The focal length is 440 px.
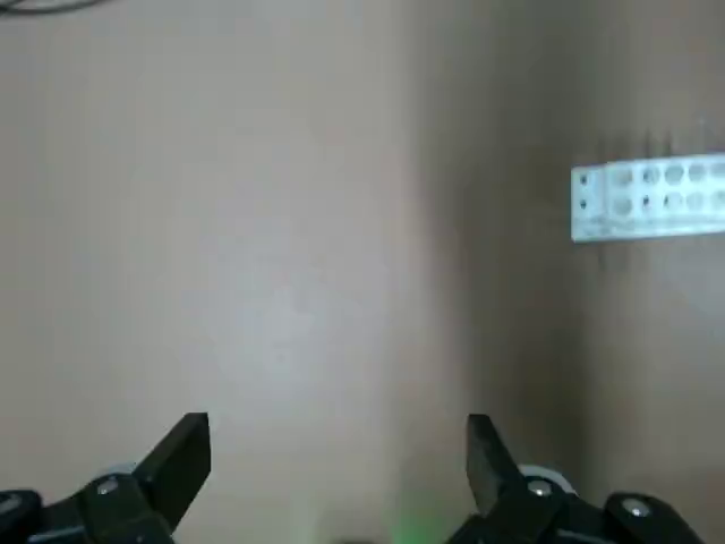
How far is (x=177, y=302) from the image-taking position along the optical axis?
640 millimetres

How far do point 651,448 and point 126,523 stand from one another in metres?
0.815

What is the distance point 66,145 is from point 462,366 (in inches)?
25.37

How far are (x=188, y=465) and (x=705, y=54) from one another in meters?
0.772

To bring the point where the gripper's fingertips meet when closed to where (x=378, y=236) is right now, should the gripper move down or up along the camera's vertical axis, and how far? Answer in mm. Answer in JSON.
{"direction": "up", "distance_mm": 110}

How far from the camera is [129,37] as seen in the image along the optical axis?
0.577 meters

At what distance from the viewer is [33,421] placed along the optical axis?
0.670 meters

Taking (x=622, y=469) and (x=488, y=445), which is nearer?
(x=488, y=445)

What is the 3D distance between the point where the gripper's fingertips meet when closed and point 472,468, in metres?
0.047

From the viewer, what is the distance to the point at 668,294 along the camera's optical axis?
645 millimetres

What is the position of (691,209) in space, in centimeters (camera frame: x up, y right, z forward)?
(8.4, 39.6, 52.7)

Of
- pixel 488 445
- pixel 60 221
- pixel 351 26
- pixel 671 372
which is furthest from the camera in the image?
pixel 671 372

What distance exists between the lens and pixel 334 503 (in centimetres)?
70.1

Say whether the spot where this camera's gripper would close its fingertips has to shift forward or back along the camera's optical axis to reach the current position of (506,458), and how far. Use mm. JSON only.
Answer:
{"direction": "back", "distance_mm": 46}

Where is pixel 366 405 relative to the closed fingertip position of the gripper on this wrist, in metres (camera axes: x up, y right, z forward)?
(-0.143, 0.011, 0.515)

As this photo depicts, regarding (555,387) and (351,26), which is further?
(555,387)

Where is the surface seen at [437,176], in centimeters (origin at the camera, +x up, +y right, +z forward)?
(14.2, 10.2, 61.2)

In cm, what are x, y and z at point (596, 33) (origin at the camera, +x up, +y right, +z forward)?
(32.7, 30.9, 58.0)

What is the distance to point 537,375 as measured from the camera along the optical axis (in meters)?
0.665

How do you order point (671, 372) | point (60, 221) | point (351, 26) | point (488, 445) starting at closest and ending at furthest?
point (488, 445) → point (351, 26) → point (60, 221) → point (671, 372)

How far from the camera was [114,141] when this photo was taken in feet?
1.965

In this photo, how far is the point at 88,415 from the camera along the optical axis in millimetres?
670

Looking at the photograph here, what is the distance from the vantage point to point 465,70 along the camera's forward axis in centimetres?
58.7

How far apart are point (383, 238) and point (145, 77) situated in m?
0.388

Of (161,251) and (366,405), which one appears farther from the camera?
(366,405)

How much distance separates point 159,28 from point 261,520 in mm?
741

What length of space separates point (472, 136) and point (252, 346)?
0.436 metres
